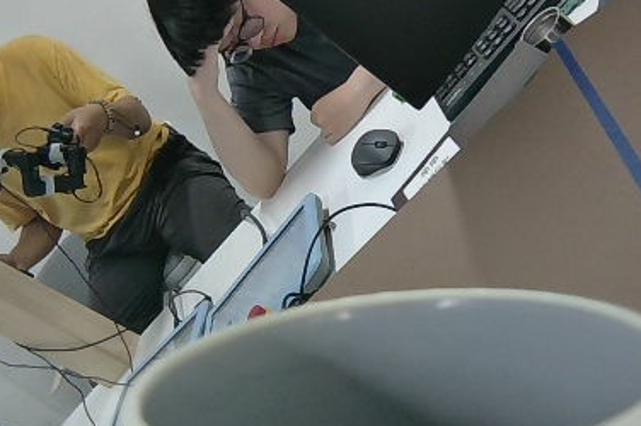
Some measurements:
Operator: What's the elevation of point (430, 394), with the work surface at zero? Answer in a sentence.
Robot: Its height is 0.227 m.
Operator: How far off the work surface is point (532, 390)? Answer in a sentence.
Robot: Its height is 0.217 m.
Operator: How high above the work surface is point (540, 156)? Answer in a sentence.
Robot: Its height is 0.000 m.
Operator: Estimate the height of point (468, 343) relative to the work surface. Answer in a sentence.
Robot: Its height is 0.229 m.
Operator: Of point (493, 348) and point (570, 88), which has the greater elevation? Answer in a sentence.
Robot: Point (493, 348) is higher.
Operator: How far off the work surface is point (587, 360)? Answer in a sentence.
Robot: Its height is 0.219 m.
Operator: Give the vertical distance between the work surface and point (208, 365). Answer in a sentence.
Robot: Its height is 0.269 m.
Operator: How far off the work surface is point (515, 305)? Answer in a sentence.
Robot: It's 0.229 m up.
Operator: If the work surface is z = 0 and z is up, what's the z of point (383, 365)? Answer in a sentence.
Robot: It's 0.237 m up.
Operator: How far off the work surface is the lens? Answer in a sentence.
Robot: The camera is at 0.313 m.
